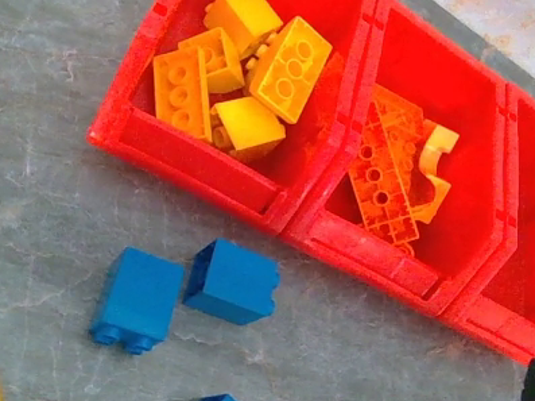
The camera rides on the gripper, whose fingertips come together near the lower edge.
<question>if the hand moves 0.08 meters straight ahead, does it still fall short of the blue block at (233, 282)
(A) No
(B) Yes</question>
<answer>B</answer>
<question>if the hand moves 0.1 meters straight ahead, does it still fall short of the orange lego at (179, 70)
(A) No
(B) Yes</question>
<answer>B</answer>
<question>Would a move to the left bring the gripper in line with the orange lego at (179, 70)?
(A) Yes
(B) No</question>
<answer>A</answer>
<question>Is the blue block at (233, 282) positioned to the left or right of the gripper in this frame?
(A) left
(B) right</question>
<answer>A</answer>
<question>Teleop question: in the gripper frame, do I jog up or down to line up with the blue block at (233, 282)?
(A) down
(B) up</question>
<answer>A</answer>
